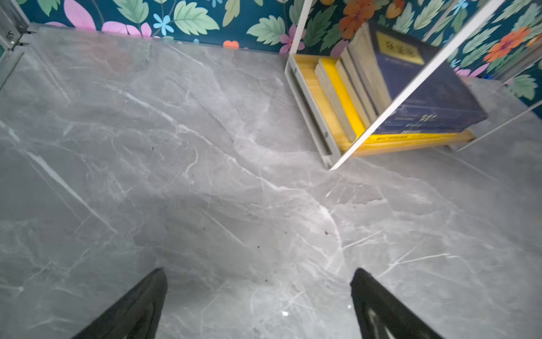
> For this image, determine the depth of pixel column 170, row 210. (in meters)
about 0.202m
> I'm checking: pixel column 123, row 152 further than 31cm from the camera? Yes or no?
no
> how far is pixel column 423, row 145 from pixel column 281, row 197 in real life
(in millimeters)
about 247mm
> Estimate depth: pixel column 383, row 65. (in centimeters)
about 24.3cm
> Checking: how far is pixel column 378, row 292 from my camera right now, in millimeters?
about 74mm
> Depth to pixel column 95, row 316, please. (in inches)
about 6.0in
